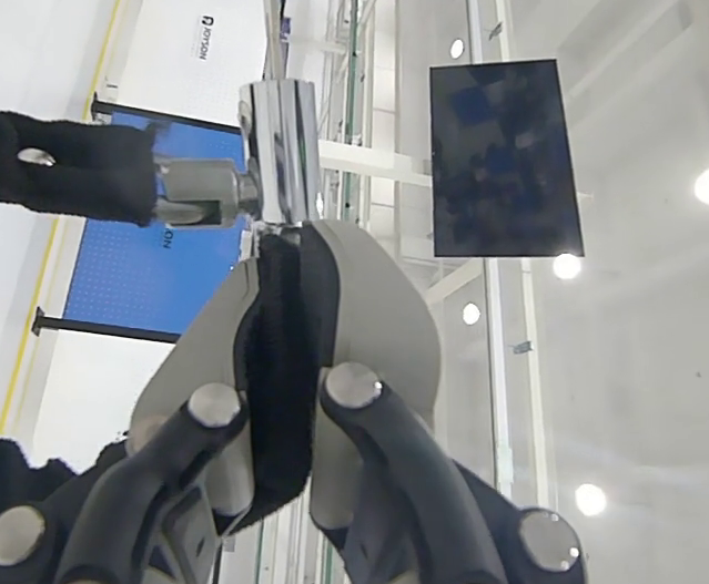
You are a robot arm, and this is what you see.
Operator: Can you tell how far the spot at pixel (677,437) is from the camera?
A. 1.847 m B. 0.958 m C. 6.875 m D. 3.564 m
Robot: D.
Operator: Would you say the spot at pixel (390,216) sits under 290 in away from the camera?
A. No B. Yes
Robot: B.
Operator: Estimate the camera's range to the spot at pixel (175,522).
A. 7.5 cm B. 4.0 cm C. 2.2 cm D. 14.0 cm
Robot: A.
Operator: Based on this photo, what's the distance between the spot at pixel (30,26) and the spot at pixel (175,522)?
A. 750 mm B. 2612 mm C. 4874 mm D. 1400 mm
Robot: B.
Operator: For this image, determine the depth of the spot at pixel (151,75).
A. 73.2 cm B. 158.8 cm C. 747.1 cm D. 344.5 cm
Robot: D.
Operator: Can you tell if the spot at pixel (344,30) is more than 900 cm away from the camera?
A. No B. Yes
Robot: A.
